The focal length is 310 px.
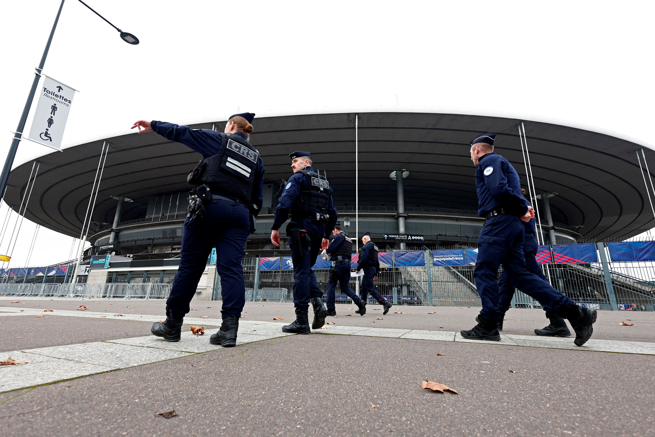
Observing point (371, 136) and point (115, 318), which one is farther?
point (371, 136)

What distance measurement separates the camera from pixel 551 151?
2412cm

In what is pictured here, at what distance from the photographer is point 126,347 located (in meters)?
2.00

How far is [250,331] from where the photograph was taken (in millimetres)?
3016

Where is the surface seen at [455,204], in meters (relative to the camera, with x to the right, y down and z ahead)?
(15.07, -1.63, 36.91)

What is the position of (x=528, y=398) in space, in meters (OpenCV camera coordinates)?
(0.78, 0.69, 1.21)

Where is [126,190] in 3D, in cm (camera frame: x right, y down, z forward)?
(-2187, -307, 3409)

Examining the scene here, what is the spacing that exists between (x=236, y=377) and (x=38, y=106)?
385 inches

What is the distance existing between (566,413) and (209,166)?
2.56m

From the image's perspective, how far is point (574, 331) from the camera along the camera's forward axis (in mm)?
3410

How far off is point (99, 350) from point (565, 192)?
38.3m

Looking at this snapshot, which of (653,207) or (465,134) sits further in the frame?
(653,207)

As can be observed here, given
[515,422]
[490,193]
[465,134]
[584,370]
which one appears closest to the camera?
[515,422]

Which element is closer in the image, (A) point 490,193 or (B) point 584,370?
(B) point 584,370

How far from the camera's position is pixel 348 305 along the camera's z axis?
11141 mm

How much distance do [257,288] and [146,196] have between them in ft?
92.7

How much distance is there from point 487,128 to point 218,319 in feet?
76.2

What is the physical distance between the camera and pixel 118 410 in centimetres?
98

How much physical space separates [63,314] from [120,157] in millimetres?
26892

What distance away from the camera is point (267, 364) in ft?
5.50

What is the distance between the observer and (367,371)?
1.58 metres

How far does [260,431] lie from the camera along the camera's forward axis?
2.90ft

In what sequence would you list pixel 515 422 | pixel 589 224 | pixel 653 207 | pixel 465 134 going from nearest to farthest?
pixel 515 422, pixel 465 134, pixel 653 207, pixel 589 224
